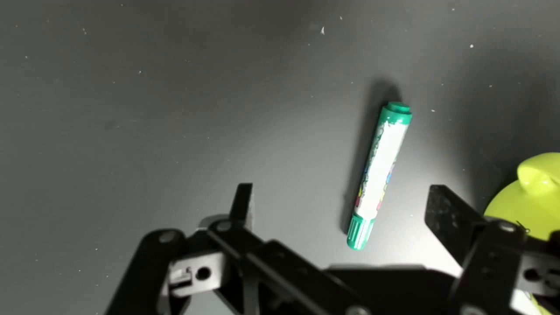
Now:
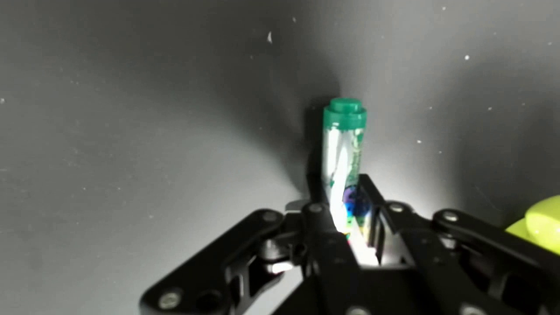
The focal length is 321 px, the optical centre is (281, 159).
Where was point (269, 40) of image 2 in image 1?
[322, 32]
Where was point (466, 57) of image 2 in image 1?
[471, 45]
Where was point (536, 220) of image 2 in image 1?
[525, 173]
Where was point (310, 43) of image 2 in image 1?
[351, 34]
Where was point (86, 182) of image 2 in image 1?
[186, 133]
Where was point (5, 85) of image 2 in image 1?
[143, 63]
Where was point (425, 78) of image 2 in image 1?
[439, 62]
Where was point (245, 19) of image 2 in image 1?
[306, 18]
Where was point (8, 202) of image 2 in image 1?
[133, 146]
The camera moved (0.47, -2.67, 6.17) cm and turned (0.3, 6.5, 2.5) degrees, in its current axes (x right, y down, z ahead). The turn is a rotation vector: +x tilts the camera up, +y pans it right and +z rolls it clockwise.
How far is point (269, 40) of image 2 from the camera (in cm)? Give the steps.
Same point in image 1: (322, 32)
Lens distortion: small
Without the rotation = (322, 32) rotated by (-0.3, -6.5, -2.5) degrees = (280, 34)
Parallax in x = 280 - 269 = 11 px
Pixels from centre = 280 - 281 = -1 px
Depth = (focal length × move right - pixels from centre × move ahead) / parallax = (321 × 0.47 - (-1) × 6.17) / 11 = (150.87 - (-6.17)) / 11 = 157.04 / 11 = 14.3 cm
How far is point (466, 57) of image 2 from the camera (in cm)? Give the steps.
Same point in image 1: (471, 45)
Lens distortion: small
Without the rotation = (471, 45) rotated by (-0.3, -6.5, -2.5) degrees = (420, 46)
Parallax in x = 420 - 466 = -46 px
Pixels from centre = 420 - 281 = 139 px
Depth = (focal length × move right - pixels from centre × move ahead) / parallax = (321 × 0.47 - 139 × 6.17) / (-46) = (150.87 - 857.63) / (-46) = -706.76 / (-46) = 15.4 cm
